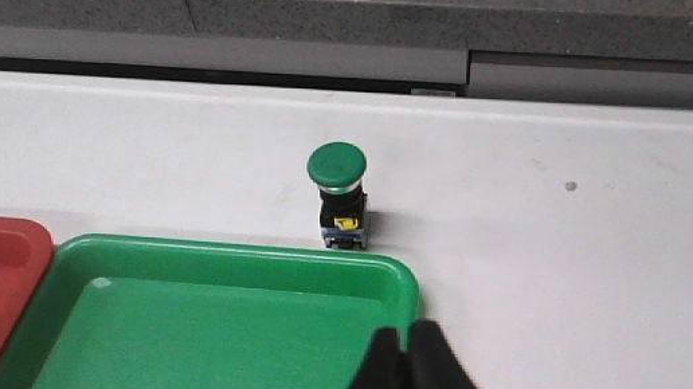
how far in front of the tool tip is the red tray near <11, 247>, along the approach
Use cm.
31.8 centimetres
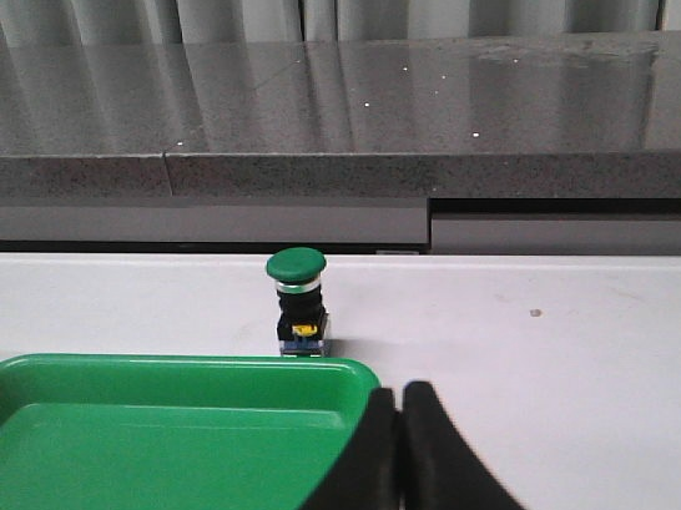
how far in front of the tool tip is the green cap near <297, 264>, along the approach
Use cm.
26.7 centimetres
